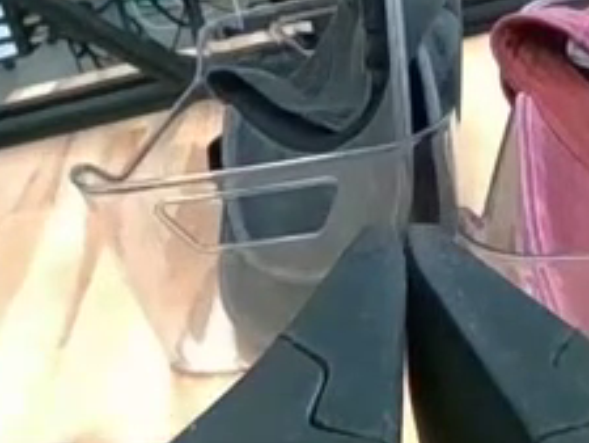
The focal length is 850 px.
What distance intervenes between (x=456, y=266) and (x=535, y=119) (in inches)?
10.13

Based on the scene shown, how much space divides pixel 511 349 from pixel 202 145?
0.621 m

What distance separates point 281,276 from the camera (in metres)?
0.374

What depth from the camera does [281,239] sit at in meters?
0.362

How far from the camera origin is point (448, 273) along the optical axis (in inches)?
3.52

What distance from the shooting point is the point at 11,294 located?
21.14 inches

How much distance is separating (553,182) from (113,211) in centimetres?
18.1

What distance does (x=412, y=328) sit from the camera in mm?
93

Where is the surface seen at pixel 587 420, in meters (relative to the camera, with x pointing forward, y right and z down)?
(0.062, 0.021, 0.014)

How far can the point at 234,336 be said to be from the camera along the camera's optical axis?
40.2 cm

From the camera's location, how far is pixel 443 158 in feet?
1.153

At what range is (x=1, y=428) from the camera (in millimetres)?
421

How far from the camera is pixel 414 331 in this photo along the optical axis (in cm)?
9.2

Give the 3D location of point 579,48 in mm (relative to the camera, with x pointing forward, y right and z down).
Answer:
(355, 123, -74)

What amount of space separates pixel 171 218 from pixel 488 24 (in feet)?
1.538

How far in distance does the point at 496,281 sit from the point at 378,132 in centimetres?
31.9

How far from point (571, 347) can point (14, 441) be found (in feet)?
1.252

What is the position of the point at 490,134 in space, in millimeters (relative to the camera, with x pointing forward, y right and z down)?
(569, 134, -59)
